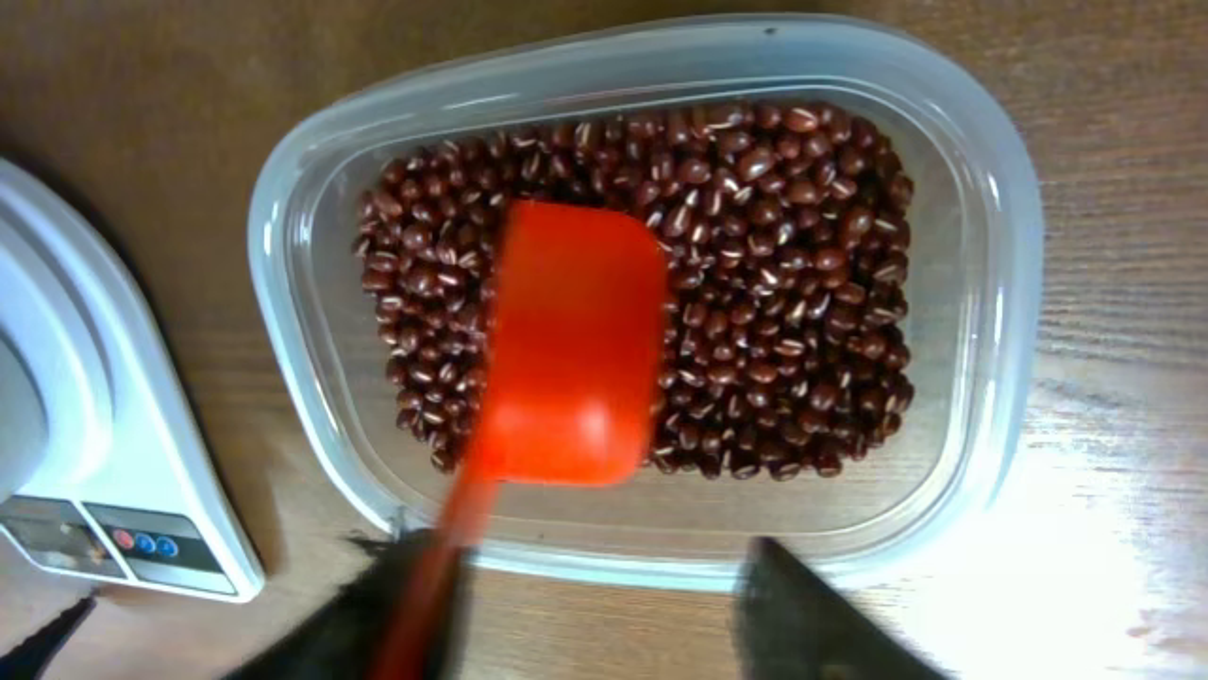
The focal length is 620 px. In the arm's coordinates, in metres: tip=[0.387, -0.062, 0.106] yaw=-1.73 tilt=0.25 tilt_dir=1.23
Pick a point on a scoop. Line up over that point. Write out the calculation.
Scoop: pixel (563, 425)
Going straight down, the gripper lands at: (665, 374)
Error right in the image ~ -0.014 m
Error up in the image ~ 0.007 m (measured in the arm's xy plane; from this camera angle, the point appears below the landing spot)
Image right, in the arm's axes = (cos(yaw), sin(yaw)) = (cos(-1.73), sin(-1.73)) = (-0.159, -0.987)
Image up, in the arm's axes = (-sin(yaw), cos(yaw)) = (0.987, -0.159)
Move = error right * image right + error up * image up = -0.014 * (-0.159, -0.987) + 0.007 * (0.987, -0.159) = (0.009, 0.013) m
New position = tip + move = (0.387, -0.062) + (0.009, 0.013) = (0.396, -0.049) m
Distance to move = sqrt(0.009**2 + 0.013**2) = 0.016 m
Already lined up (within 0.02 m)? 0.016 < 0.02, so yes
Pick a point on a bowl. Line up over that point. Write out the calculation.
Bowl: pixel (655, 531)
Going straight down, the gripper lands at: (665, 374)
Error right in the image ~ 0.002 m
Error up in the image ~ -0.034 m
Image right, in the arm's axes = (cos(yaw), sin(yaw)) = (cos(-1.73), sin(-1.73)) = (-0.159, -0.987)
Image up, in the arm's axes = (-sin(yaw), cos(yaw)) = (0.987, -0.159)
Move = error right * image right + error up * image up = 0.002 * (-0.159, -0.987) + (-0.034) * (0.987, -0.159) = (-0.034, 0.003) m
New position = tip + move = (0.387, -0.062) + (-0.034, 0.003) = (0.353, -0.059) m
Distance to move = sqrt((-0.034)**2 + 0.003**2) = 0.034 m
Already lined up (within 0.02 m)? 0.034 >= 0.02, so no
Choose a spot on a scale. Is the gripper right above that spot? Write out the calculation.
Scale: pixel (116, 509)
Going straight down, the gripper lands at: (665, 374)
Error right in the image ~ -0.258 m
Error up in the image ~ -0.114 m
Image right, in the arm's axes = (cos(yaw), sin(yaw)) = (cos(-1.73), sin(-1.73)) = (-0.159, -0.987)
Image up, in the arm's axes = (-sin(yaw), cos(yaw)) = (0.987, -0.159)
Move = error right * image right + error up * image up = -0.258 * (-0.159, -0.987) + (-0.114) * (0.987, -0.159) = (-0.071, 0.273) m
New position = tip + move = (0.387, -0.062) + (-0.071, 0.273) = (0.316, 0.211) m
Distance to move = sqrt((-0.071)**2 + 0.273**2) = 0.282 m
Lined up (within 0.02 m)? 0.282 >= 0.02, so no
